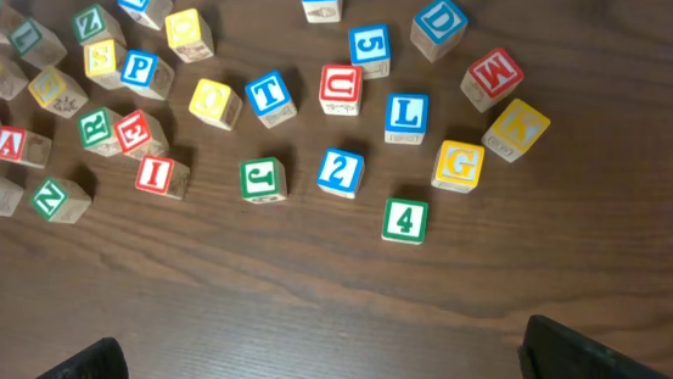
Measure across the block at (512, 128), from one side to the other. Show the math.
Physical size ≈ 3.0 cm
Edge pixels: (499, 118), (532, 145)
Apparent size = √((532 − 499)² + (145 − 118)²) = 43 px
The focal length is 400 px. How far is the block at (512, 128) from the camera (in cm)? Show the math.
Distance = focal length × physical size / apparent size = 400 × 3.0 / 43 = 27.9 cm
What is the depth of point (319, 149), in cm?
33.7
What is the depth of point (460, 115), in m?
0.320
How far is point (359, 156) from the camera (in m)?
0.300
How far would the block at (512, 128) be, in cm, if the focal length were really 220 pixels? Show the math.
Distance = focal length × physical size / apparent size = 220 × 3.0 / 43 = 15.3 cm
